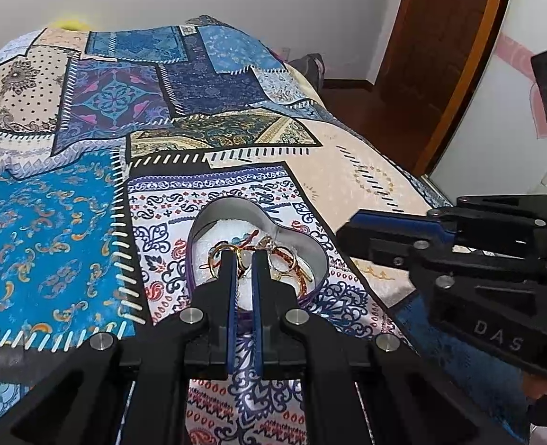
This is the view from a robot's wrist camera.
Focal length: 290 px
depth reading for point x=314, y=271: 8 in.
farther one between point x=140, y=318 and point x=315, y=114: Point x=315, y=114.
distance point x=140, y=318 to point x=315, y=114: 19 in.
range to point x=329, y=196: 12 in.
point x=456, y=42 distance to camera: 50 in.
point x=456, y=42–point x=251, y=13 distance: 49 in.
closer to viewer point x=66, y=304 vs point x=251, y=13: Point x=66, y=304.
